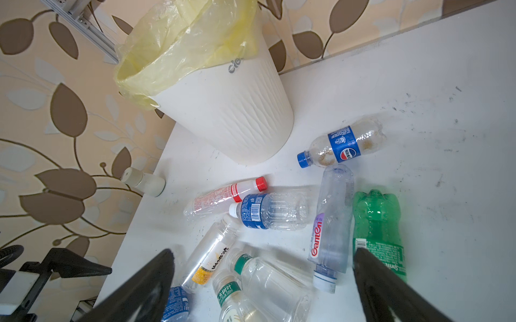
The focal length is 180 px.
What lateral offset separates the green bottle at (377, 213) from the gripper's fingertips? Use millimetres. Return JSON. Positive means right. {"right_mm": 158}
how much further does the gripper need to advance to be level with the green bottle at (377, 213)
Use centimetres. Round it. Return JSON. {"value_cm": 13}
